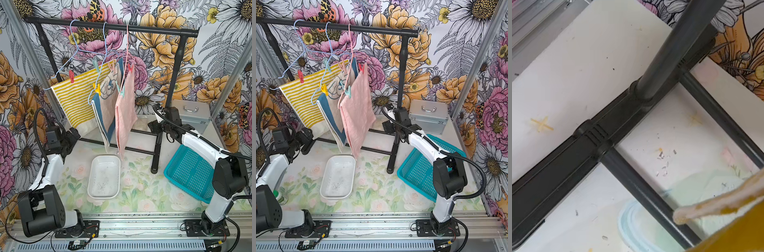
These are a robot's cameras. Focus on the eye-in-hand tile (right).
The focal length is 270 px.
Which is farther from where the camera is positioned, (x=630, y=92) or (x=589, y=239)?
(x=630, y=92)

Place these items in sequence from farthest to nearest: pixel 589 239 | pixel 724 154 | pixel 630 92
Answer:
1. pixel 724 154
2. pixel 630 92
3. pixel 589 239

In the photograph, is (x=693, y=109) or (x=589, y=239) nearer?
(x=589, y=239)

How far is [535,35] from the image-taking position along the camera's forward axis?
0.356 metres

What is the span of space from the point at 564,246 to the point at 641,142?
13.3 cm

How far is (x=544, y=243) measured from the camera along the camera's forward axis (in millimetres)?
254

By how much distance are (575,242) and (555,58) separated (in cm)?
19.5

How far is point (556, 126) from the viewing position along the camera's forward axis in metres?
0.302

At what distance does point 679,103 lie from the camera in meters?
0.377

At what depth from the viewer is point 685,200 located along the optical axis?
320mm

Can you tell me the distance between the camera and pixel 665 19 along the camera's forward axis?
0.450m

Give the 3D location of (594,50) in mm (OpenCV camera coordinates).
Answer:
(-53, -91, 360)

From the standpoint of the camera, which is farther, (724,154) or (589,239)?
(724,154)

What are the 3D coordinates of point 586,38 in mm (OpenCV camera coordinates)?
(-64, -106, 362)

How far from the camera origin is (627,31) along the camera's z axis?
39.2cm

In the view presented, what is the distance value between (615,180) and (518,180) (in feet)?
0.299

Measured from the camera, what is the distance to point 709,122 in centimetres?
38.4

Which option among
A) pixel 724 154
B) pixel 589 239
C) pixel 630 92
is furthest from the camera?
pixel 724 154

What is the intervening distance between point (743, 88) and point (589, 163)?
295 millimetres

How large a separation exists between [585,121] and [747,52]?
0.288 m

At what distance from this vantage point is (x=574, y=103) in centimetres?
32.1

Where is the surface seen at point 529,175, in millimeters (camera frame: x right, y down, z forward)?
(-96, 42, 261)
